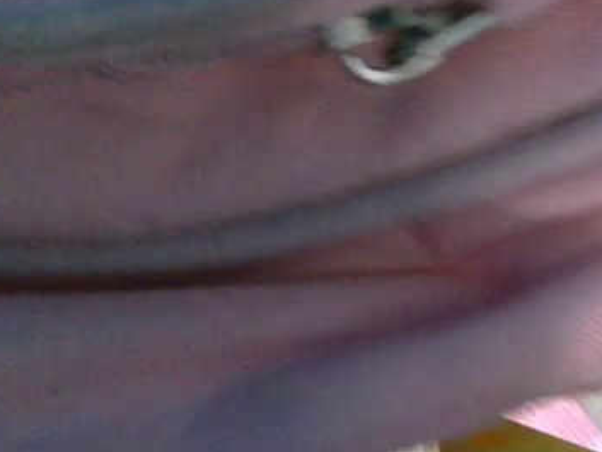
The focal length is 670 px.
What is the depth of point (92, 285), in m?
0.070
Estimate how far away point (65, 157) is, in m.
0.066
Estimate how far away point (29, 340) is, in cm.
6.4
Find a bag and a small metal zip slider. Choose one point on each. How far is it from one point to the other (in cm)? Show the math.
Bag: pixel (290, 130), depth ≈ 6.8 cm
Small metal zip slider: pixel (418, 40), depth ≈ 6.6 cm
Difference in the image plane ≈ 1.6 cm
Depth difference = 6.8 - 6.6 = 0.2 cm
Total distance = √(difference in the image plane² + depth difference²) = √(1.6² + 0.2²) = 1.6 cm
